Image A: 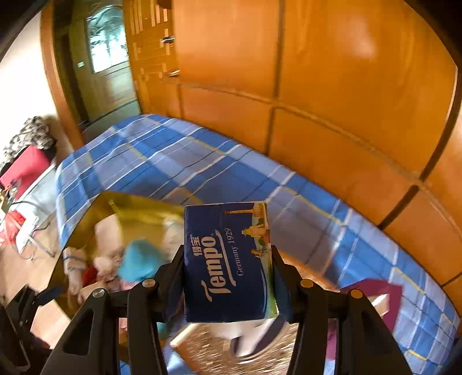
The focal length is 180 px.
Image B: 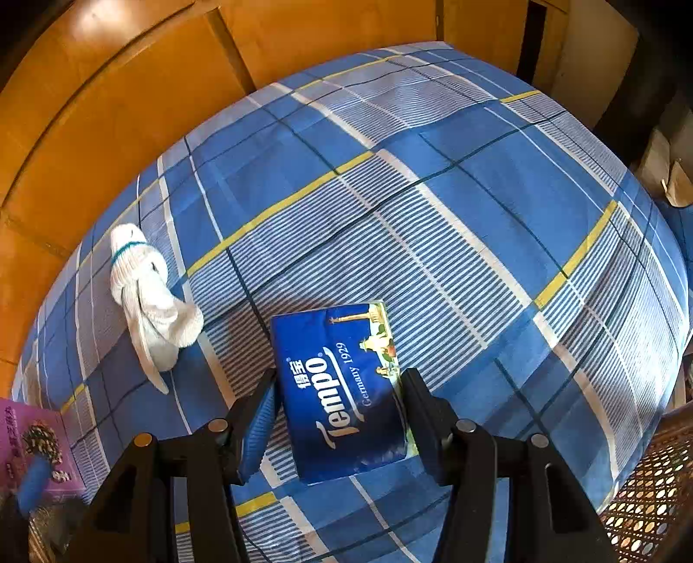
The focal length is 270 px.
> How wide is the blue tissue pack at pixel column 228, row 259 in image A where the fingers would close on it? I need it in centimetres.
Around 5.0 centimeters across.
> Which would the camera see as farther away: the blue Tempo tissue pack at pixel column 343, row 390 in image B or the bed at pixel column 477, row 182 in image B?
Farther: the bed
